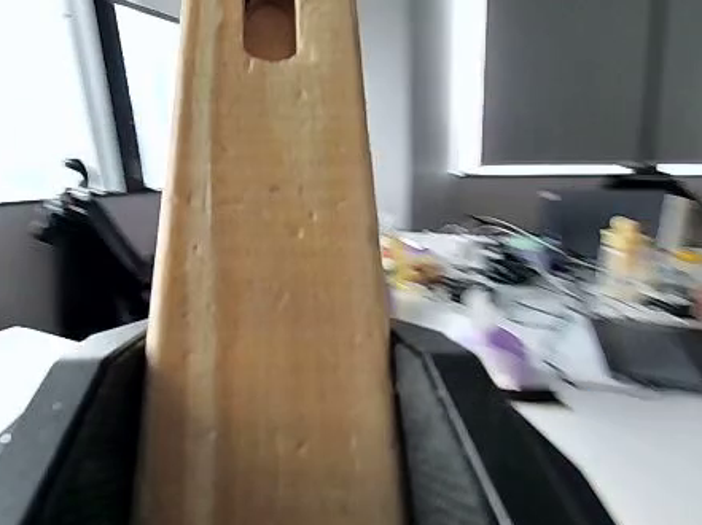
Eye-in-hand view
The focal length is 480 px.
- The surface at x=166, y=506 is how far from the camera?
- About 6.4 centimeters.
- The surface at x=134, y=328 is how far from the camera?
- About 8.1 centimeters.
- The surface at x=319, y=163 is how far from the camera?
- About 9.1 centimeters.
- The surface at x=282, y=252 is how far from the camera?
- About 8.3 centimeters.
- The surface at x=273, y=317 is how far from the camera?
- About 7.8 centimeters.
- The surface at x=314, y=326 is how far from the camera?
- About 7.8 centimeters.
